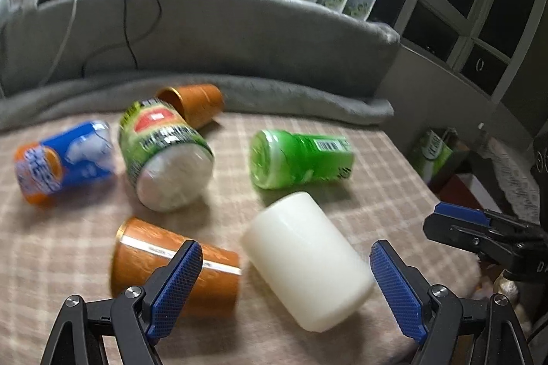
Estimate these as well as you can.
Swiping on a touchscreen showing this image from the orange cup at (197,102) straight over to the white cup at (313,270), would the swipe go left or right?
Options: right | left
right
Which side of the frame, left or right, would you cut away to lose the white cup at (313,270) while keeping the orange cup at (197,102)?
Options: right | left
right
